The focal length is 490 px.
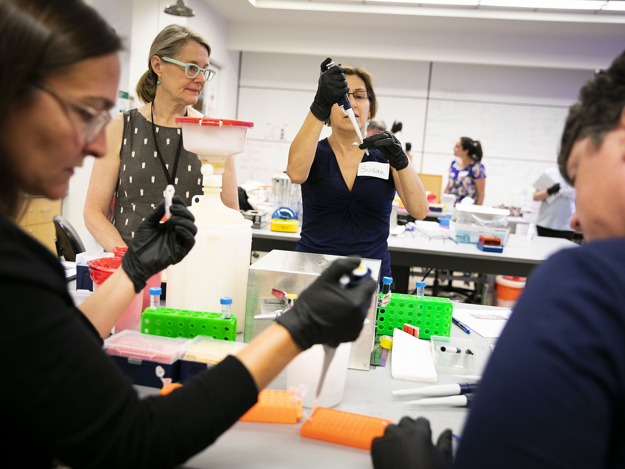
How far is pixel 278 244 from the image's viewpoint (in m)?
3.49

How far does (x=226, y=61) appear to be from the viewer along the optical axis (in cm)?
680

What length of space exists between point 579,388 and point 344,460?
1.61 ft

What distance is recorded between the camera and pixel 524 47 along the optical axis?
20.8 ft

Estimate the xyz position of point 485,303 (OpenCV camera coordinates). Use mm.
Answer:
(1527, 611, 4320)

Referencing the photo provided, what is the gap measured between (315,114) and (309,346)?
4.31ft

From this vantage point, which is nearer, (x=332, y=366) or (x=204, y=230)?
(x=332, y=366)

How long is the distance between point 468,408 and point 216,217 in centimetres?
82

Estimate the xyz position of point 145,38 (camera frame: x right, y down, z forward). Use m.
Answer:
(-1.73, -2.02, 5.02)

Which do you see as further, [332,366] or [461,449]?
[332,366]

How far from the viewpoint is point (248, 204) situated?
401 centimetres

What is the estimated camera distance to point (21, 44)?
1.90 ft

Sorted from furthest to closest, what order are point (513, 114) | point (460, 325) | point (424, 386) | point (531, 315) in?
1. point (513, 114)
2. point (460, 325)
3. point (424, 386)
4. point (531, 315)

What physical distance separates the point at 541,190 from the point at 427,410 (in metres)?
4.87

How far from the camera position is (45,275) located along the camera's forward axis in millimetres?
607

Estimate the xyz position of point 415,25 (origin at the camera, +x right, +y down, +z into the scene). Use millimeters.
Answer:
(1319, -2692, 6278)

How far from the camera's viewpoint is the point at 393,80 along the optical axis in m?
6.87

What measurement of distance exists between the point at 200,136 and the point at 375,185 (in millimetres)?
917

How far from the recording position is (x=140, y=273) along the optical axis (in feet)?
3.60

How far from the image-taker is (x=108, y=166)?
2056mm

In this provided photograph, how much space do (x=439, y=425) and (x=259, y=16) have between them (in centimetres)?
637

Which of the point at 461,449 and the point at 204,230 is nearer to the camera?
the point at 461,449

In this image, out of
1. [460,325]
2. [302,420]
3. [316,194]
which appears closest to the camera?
[302,420]
